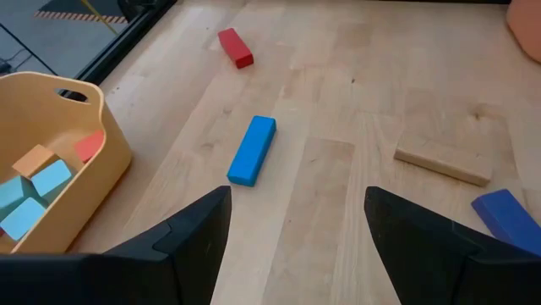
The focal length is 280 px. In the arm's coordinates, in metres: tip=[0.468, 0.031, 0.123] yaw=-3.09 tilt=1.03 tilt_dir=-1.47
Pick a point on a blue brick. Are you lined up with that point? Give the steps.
Blue brick: pixel (51, 179)
Going straight down, the gripper lands at: (301, 284)
Gap right in the image ≈ -0.221 m
Gap up in the image ≈ 0.085 m
Image right, in the arm's axes = (cos(yaw), sin(yaw)) = (cos(-3.09), sin(-3.09)) = (-0.999, -0.052)
Image up, in the arm's axes = (-sin(yaw), cos(yaw)) = (0.052, -0.999)
Move = gap right × image right + gap up × image up = -0.221 × (-0.999, -0.052) + 0.085 × (0.052, -0.999) = (0.225, -0.073) m
Target = tip + move = (0.468, 0.031) + (0.225, -0.073) = (0.693, -0.042) m
Length of the move = √(0.225² + (-0.073)²) = 0.237 m
Lined up (within 0.02 m)? 0.237 ≥ 0.02, so no
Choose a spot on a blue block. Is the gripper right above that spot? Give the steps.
Blue block: pixel (248, 159)
Going straight down, the gripper lands at: (301, 284)
Gap right in the image ≈ -0.043 m
Gap up in the image ≈ 0.105 m
Image right, in the arm's axes = (cos(yaw), sin(yaw)) = (cos(-3.09), sin(-3.09)) = (-0.999, -0.052)
Image up, in the arm's axes = (-sin(yaw), cos(yaw)) = (0.052, -0.999)
Move = gap right × image right + gap up × image up = -0.043 × (-0.999, -0.052) + 0.105 × (0.052, -0.999) = (0.048, -0.103) m
Target = tip + move = (0.468, 0.031) + (0.048, -0.103) = (0.516, -0.072) m
Length of the move = √(0.048² + (-0.103)²) = 0.114 m
Lined up (within 0.02 m)? 0.114 ≥ 0.02, so no
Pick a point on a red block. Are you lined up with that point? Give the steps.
Red block: pixel (239, 53)
Going straight down, the gripper lands at: (301, 284)
Gap right in the image ≈ -0.063 m
Gap up in the image ≈ 0.275 m
Image right, in the arm's axes = (cos(yaw), sin(yaw)) = (cos(-3.09), sin(-3.09)) = (-0.999, -0.052)
Image up, in the arm's axes = (-sin(yaw), cos(yaw)) = (0.052, -0.999)
Move = gap right × image right + gap up × image up = -0.063 × (-0.999, -0.052) + 0.275 × (0.052, -0.999) = (0.077, -0.271) m
Target = tip + move = (0.468, 0.031) + (0.077, -0.271) = (0.545, -0.240) m
Length of the move = √(0.077² + (-0.271)²) = 0.282 m
Lined up (within 0.02 m)? 0.282 ≥ 0.02, so no
